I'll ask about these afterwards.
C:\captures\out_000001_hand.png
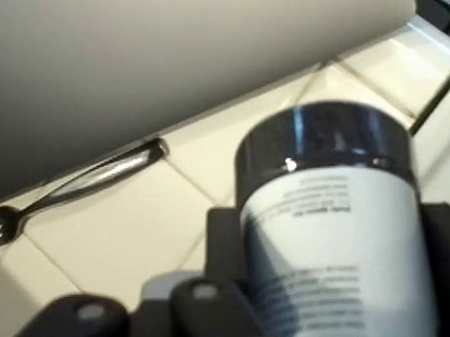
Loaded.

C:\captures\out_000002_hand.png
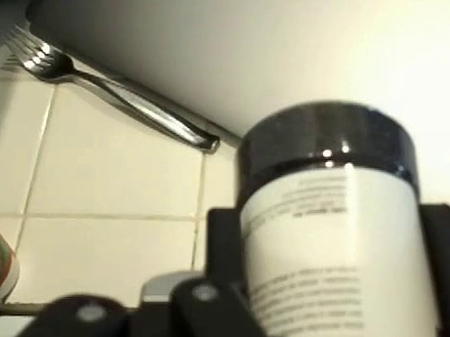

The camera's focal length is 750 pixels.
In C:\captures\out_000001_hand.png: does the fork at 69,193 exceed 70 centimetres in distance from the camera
no
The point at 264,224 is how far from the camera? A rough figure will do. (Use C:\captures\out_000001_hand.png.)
15 centimetres
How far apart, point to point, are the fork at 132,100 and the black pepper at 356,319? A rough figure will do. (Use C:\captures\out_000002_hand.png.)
40 centimetres
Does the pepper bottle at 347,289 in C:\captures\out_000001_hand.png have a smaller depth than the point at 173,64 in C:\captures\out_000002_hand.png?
yes
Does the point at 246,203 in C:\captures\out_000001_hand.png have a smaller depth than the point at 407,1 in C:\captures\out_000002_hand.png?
yes
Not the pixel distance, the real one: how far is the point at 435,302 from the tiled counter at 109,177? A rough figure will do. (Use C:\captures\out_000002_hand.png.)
36 centimetres
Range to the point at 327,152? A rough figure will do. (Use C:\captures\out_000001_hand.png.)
15 centimetres
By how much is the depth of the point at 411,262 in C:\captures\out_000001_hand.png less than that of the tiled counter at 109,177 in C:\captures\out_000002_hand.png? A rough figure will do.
34 centimetres
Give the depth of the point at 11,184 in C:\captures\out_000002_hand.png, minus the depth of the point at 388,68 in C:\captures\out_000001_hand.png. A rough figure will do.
9 centimetres
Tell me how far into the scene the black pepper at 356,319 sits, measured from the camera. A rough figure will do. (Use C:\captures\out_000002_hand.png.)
13 centimetres
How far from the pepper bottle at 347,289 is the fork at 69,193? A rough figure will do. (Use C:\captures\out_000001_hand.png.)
38 centimetres
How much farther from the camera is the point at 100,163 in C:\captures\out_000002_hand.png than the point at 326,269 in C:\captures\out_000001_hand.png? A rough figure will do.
36 centimetres
